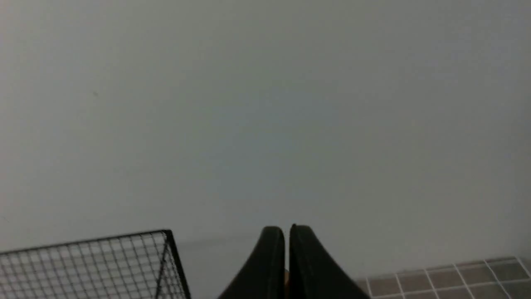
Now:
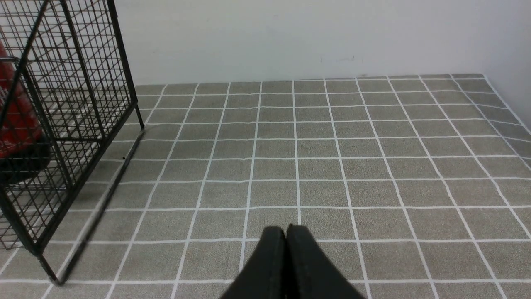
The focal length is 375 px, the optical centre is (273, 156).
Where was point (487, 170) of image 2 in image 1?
out of view
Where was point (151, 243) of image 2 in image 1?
out of view
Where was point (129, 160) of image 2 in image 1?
out of view
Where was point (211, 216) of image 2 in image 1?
out of view
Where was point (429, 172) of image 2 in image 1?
out of view
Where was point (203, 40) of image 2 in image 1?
hidden
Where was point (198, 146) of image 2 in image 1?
out of view
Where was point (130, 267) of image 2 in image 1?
out of view
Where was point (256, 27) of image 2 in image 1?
hidden
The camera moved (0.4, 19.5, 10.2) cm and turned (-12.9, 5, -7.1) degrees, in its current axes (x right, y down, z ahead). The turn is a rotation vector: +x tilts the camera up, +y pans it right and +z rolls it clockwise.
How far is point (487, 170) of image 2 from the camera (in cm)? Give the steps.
Match in image 1: out of view, so can't triangulate
Estimated depth ≈ 41.6 cm
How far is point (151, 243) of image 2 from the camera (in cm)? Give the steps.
Match in image 1: out of view, so can't triangulate
Estimated depth ≈ 34.6 cm
